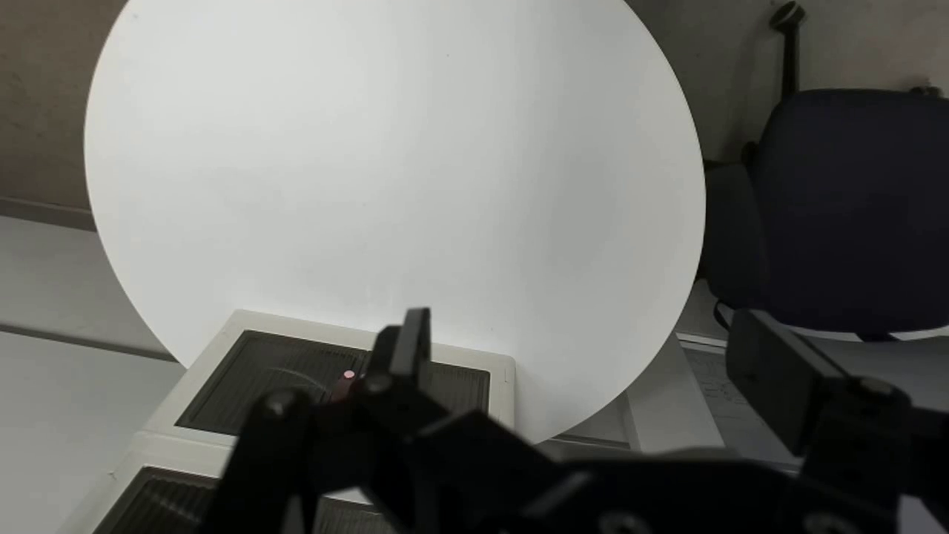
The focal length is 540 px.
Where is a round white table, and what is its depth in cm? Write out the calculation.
Pixel: (401, 170)
Edges: (96, 221), (703, 221)
Span in the image = 703 - 96 = 607 px
True span ≈ 92.8 cm
Distance = focal length * true span / span in the image = 540 * 92.8 / 607 = 82.6 cm
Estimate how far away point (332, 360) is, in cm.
83.2
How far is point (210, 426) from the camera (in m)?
0.698
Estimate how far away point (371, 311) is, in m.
0.889
